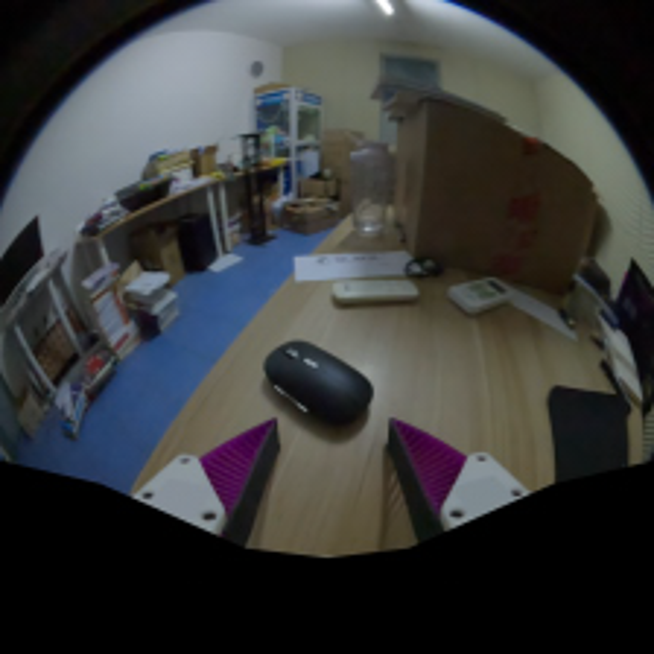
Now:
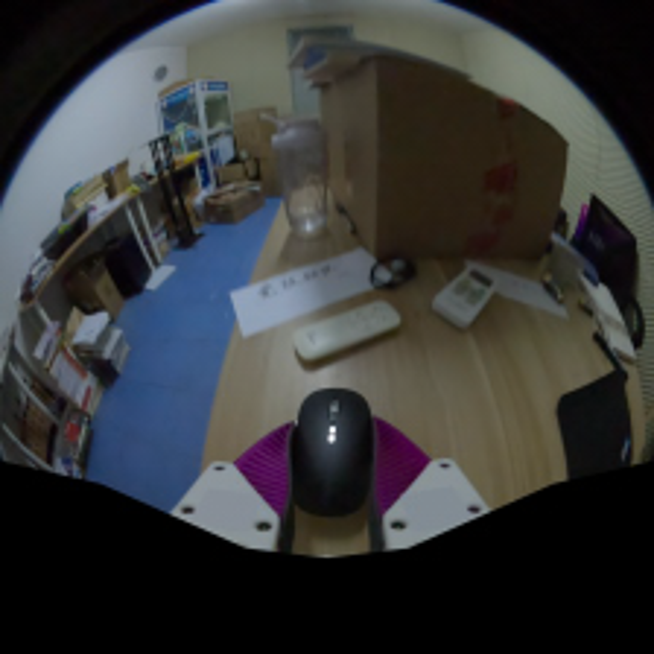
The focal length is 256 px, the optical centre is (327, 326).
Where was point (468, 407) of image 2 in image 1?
[458, 363]
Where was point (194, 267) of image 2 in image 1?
[260, 262]
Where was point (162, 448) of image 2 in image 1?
[179, 404]
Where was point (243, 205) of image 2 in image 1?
[318, 220]
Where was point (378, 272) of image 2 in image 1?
[411, 266]
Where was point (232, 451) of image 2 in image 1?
[259, 341]
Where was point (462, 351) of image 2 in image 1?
[464, 328]
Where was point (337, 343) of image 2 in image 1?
[364, 294]
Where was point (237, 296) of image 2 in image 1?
[299, 259]
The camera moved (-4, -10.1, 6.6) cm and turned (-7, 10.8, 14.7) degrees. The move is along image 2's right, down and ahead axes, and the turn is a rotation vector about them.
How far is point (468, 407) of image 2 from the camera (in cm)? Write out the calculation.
In image 1: (458, 363)
Lens distortion: too large to triangulate
Depth by eye ≈ 21.0 cm
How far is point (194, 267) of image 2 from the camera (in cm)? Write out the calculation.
In image 1: (260, 262)
Lens distortion: too large to triangulate
Depth by eye ≈ 175.8 cm
